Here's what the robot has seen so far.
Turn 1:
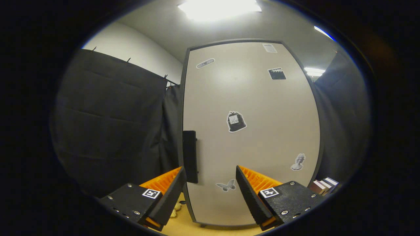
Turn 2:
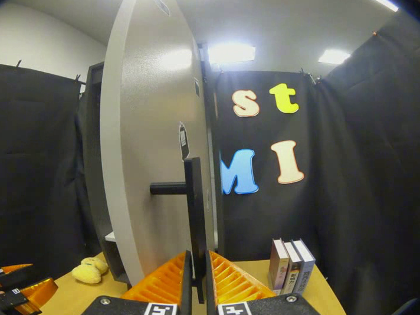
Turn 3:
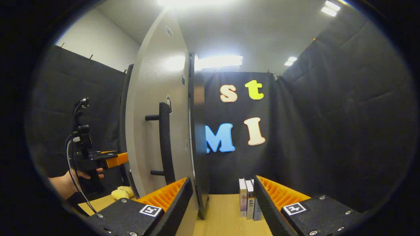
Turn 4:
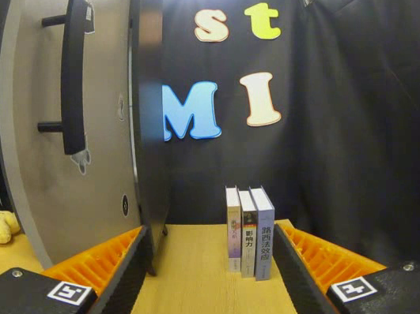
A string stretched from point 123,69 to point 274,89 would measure 31.4 inches.
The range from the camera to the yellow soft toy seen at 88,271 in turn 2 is 18.9 inches.
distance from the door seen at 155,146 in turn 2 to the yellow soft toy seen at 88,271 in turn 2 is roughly 28.5 inches
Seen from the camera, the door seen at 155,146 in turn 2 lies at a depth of 5.5 inches.
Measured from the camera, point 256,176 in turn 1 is 4.1 inches away.
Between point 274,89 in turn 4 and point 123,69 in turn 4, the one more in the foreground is point 123,69 in turn 4.
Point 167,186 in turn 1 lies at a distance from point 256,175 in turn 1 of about 4.2 inches.
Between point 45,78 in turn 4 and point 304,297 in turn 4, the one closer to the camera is point 304,297 in turn 4.
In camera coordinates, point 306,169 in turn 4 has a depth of 41.0 inches.
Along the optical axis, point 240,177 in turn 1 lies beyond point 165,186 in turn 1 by 1.0 inches.
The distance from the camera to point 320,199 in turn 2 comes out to 36.5 inches.
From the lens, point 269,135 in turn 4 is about 42.1 inches away.
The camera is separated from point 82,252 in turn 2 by 39.4 inches.
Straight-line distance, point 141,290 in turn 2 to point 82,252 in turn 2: 58.1 inches.
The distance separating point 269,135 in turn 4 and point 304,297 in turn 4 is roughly 40.1 inches.
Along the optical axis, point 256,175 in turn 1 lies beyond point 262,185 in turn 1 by 0.8 inches.
